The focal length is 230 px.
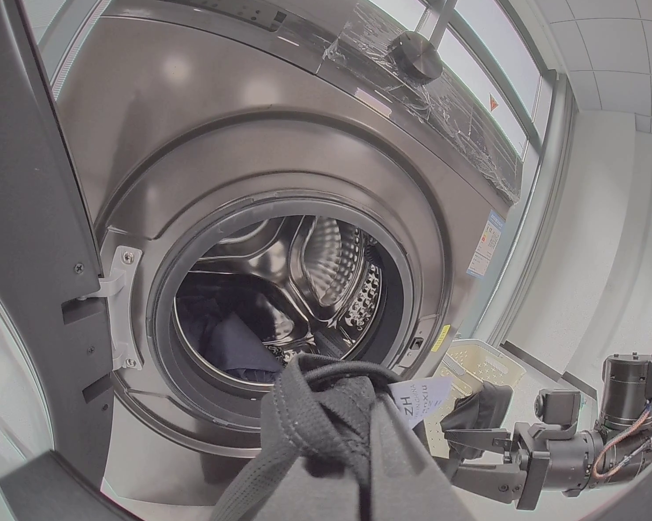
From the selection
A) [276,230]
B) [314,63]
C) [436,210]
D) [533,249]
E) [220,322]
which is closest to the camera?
[314,63]

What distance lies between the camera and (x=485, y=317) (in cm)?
168.8

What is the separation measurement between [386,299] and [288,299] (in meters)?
0.281

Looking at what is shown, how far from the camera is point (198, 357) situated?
287 mm

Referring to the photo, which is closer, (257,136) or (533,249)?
(257,136)

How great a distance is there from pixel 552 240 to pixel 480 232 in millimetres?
2290

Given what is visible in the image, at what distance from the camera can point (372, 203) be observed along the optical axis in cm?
23.5

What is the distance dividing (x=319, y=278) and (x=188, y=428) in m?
0.413

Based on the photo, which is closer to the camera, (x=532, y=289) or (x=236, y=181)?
(x=236, y=181)

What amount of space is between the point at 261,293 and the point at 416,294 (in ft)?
1.193

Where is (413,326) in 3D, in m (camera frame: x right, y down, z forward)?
(0.132, 0.101, 0.322)

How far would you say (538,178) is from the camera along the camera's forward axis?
4.668ft

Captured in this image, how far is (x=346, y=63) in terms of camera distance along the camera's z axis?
0.540ft

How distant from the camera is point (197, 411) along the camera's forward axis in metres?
0.234

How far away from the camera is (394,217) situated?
0.822 feet

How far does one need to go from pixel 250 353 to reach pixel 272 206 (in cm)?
29.1

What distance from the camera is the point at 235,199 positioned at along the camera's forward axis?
18.7 centimetres

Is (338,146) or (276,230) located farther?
(276,230)

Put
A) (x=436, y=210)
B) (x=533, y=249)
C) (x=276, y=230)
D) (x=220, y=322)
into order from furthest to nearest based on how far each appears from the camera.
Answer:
(x=533, y=249) → (x=276, y=230) → (x=220, y=322) → (x=436, y=210)

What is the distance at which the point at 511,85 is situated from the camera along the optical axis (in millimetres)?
1084

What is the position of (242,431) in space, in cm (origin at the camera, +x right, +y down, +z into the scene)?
(-12.5, 24.0, 27.1)

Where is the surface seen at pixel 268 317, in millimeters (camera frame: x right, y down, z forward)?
(-145, 141, 563)

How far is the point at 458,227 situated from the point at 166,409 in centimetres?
44.5
